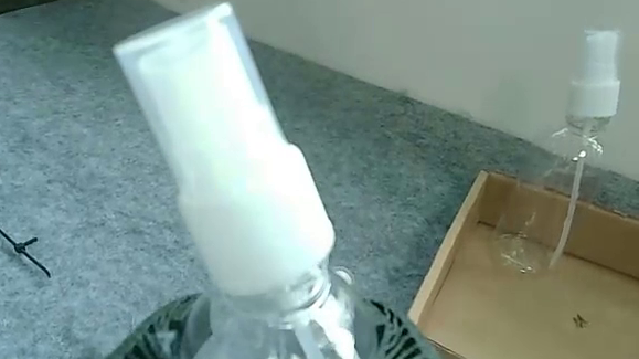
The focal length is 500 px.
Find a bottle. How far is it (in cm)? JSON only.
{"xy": [534, 224], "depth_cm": 32.6}
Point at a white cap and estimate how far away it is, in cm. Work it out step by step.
Location: (596, 88)
Opposite edges: (591, 116), (602, 31)
Apparent span = sqrt((602 - 591)**2 + (116 - 31)**2) = 86 px
Actual span ~ 4.0 cm
Depth = focal length * actual span / apparent span = 500 * 4.0 / 86 = 23.3 cm
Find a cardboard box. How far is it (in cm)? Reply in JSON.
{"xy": [540, 348], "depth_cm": 27.4}
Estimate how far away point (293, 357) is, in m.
0.097
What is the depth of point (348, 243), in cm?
33.0
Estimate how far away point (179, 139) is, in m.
0.073
